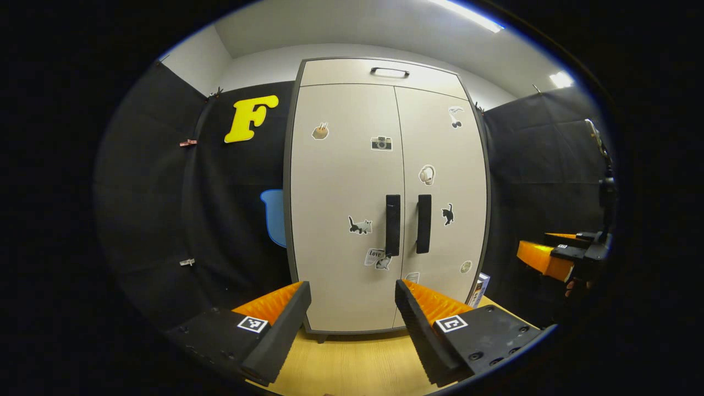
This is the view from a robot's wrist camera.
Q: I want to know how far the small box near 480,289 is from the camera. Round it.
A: 43 cm
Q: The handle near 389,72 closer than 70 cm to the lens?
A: yes
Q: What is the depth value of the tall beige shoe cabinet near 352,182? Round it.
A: 37 cm
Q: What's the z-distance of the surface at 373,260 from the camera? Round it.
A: 38 cm
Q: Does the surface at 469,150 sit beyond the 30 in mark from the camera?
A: no
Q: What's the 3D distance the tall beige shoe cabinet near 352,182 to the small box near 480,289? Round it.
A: 63 cm
